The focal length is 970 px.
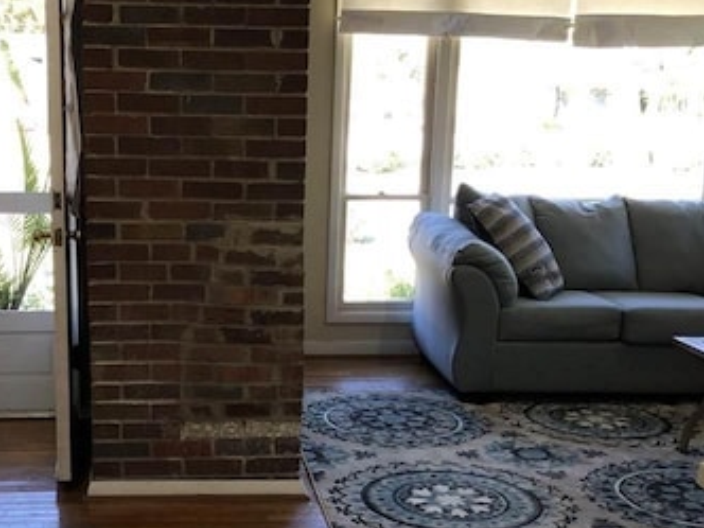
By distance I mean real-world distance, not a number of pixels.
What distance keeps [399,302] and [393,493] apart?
2.14m

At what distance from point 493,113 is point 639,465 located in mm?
2250

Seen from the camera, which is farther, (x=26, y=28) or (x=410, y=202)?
(x=410, y=202)

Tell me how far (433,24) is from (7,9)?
2.19 meters

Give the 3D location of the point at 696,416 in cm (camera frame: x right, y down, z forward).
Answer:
(131, 59, 390)

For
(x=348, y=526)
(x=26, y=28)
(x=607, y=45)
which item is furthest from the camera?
(x=607, y=45)

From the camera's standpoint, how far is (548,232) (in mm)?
4951

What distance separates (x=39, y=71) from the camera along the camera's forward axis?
386 centimetres

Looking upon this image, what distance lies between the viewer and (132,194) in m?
3.10

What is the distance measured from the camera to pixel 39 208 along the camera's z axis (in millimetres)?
3895

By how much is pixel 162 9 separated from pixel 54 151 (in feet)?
1.81

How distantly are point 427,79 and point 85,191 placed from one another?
2.59 meters

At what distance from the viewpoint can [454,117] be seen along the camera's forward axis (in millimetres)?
5303

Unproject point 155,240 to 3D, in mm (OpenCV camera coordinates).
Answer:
(-635, -77, 3130)

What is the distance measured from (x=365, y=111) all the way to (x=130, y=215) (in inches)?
91.8

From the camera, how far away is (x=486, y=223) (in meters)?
4.71

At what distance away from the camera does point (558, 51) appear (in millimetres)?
5390

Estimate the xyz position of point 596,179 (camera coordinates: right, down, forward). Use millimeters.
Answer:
(1305, -445, 5534)

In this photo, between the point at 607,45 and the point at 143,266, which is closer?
the point at 143,266

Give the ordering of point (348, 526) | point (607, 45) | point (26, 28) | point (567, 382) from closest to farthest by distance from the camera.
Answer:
point (348, 526) < point (26, 28) < point (567, 382) < point (607, 45)

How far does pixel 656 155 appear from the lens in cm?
557

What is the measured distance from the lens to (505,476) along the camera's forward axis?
3573mm

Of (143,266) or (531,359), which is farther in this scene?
(531,359)
